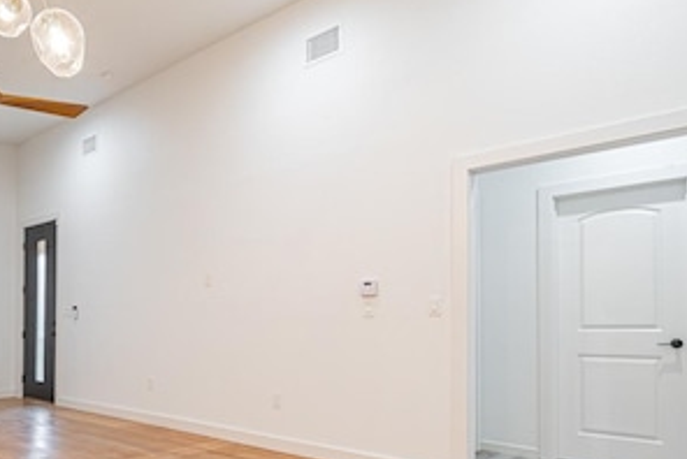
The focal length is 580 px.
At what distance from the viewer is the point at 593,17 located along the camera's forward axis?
3769mm

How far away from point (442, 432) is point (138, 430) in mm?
2942

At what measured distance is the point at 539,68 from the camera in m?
3.88

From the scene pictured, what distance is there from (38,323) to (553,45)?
6.43 meters

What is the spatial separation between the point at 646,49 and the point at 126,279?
4.67 m

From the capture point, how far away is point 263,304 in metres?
4.76

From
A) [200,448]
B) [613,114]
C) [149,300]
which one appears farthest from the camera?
[149,300]

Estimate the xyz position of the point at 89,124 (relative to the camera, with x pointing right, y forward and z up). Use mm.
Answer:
(-2998, 6491, 1236)

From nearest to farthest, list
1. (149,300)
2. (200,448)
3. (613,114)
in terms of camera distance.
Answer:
(613,114), (200,448), (149,300)

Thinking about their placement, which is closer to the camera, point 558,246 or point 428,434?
point 428,434

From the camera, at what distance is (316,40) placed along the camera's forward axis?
4751 mm

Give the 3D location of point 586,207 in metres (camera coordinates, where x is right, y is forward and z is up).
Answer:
(1.72, 4.99, 0.10)

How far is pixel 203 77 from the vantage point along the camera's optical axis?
17.9 ft

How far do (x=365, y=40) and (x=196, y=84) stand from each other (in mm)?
1817

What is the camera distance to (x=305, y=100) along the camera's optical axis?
4757mm

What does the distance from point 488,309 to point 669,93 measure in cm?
220

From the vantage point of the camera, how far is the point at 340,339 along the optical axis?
4290 millimetres

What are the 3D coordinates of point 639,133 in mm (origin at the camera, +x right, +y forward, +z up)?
(1440, 3535, 445)

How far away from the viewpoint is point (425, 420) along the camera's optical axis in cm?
384

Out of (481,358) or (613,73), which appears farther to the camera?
(481,358)

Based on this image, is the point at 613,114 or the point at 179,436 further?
the point at 179,436

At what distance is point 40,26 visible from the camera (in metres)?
2.29

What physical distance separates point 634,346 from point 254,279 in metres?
2.82
